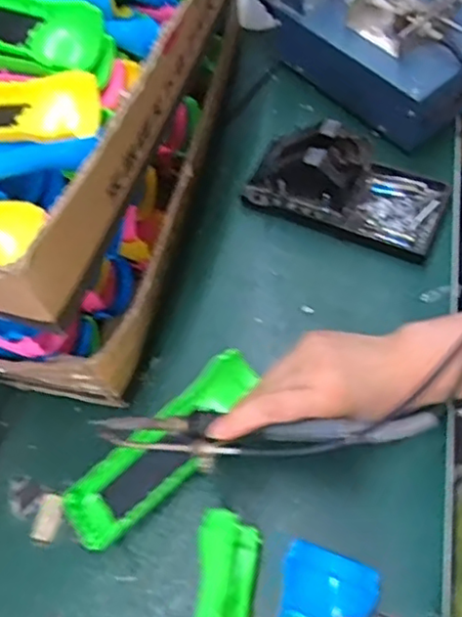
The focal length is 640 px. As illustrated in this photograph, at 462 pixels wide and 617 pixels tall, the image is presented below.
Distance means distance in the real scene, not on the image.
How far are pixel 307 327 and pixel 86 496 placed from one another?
20.2 centimetres

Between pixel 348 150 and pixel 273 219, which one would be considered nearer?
pixel 348 150

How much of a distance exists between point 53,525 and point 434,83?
0.433 metres

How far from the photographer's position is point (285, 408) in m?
0.382

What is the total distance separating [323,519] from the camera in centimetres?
45.2

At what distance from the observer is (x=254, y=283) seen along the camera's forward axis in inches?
20.47

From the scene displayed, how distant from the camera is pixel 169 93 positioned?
40.1 cm

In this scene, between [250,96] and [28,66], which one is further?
[250,96]

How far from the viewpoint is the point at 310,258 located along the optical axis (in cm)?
52.2

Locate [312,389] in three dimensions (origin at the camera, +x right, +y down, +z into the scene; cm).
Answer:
(4.8, 4.7, 39.1)

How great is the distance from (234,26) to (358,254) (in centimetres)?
27.2

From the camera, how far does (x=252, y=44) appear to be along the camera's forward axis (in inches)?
25.55

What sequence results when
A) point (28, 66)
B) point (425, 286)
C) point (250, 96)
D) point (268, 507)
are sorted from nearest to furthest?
point (28, 66) → point (268, 507) → point (425, 286) → point (250, 96)

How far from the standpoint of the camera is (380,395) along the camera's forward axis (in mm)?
394

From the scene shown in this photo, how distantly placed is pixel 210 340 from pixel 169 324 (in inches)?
1.42

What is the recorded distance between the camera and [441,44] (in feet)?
1.654

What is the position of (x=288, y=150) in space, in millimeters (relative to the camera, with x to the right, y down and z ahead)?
(47, -130, 515)

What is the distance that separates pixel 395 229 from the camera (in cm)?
51.5

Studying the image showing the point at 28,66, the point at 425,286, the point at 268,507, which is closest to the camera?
the point at 28,66

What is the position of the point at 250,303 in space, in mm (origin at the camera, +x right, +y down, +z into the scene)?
(15, -5, 512)

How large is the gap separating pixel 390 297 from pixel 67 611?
0.314 m

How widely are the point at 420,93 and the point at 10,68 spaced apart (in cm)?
31.0
